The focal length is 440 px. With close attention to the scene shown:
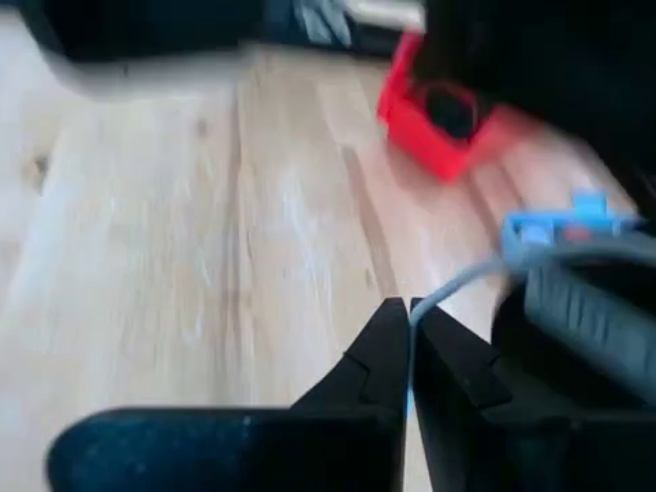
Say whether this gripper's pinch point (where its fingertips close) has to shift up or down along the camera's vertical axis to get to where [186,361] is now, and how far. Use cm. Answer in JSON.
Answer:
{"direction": "down", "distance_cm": 4.4}

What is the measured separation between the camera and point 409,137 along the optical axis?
1.258 ft

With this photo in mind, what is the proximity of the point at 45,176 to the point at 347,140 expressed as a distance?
230 mm

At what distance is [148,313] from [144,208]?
8.2 centimetres

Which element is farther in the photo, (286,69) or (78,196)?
(286,69)

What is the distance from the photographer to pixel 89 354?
0.785ft

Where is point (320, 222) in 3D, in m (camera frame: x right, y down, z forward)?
(-0.005, -0.018, 0.331)

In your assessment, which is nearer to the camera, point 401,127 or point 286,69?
point 401,127

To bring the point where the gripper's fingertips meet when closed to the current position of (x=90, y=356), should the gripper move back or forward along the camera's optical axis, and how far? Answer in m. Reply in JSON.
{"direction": "forward", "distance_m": 0.131}

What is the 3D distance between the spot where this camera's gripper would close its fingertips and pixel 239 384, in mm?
161

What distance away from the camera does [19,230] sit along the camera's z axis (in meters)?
0.28

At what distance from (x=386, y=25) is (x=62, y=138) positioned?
38.1 centimetres

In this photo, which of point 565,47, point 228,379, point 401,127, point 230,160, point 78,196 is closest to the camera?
point 565,47

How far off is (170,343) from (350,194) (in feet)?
0.58

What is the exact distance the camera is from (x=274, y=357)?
25.7 centimetres

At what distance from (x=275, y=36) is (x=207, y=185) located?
226 millimetres

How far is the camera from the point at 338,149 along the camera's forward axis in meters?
0.39

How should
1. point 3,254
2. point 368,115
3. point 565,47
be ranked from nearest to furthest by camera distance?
1. point 565,47
2. point 3,254
3. point 368,115

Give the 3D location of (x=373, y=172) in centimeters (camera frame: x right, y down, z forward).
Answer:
(4.0, -6.3, 38.0)

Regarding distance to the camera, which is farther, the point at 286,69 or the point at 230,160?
the point at 286,69

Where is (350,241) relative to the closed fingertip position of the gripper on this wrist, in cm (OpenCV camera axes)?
(-0.3, -2.2, 21.7)

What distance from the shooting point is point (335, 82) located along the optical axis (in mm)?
461

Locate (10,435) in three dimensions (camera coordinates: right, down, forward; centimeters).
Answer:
(-14.1, 8.4, 21.1)

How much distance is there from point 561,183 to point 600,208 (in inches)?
2.57

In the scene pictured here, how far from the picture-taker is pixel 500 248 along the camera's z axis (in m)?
0.35

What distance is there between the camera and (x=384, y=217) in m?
0.35

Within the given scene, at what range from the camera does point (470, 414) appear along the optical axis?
60 mm
